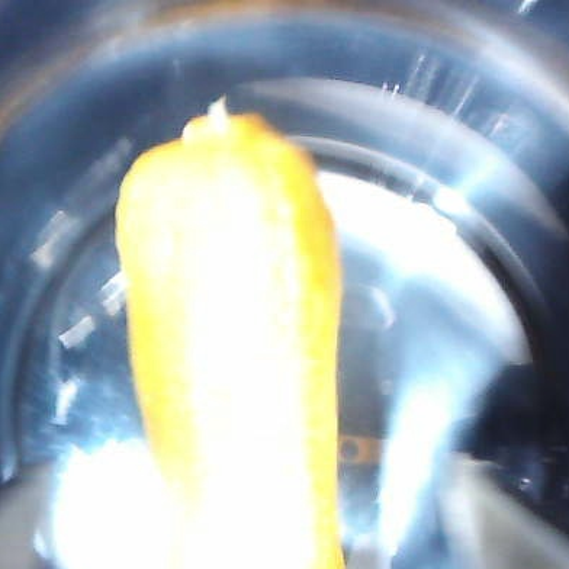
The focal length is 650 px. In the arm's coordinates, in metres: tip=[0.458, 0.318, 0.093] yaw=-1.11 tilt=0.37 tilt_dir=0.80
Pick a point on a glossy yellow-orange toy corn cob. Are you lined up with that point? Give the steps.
Glossy yellow-orange toy corn cob: pixel (232, 392)
Spot straight below the gripper: (264, 472)
Gap right in the picture: about -0.001 m
Gap up in the picture: about 0.020 m
Picture right, in the arm's axes = (cos(yaw), sin(yaw)) = (cos(-1.11), sin(-1.11)) = (0.445, -0.896)
Picture up, in the arm's axes = (-sin(yaw), cos(yaw)) = (0.896, 0.445)
Move = gap right * picture right + gap up * picture up = -0.001 * (0.445, -0.896) + 0.020 * (0.896, 0.445) = (0.017, 0.010) m
New position = tip + move = (0.458, 0.318) + (0.017, 0.010) = (0.475, 0.328) m
Distance to move = sqrt(0.017^2 + 0.010^2) = 0.01972 m
Lined up (within 0.02 m)? 0.01972 < 0.02, so yes
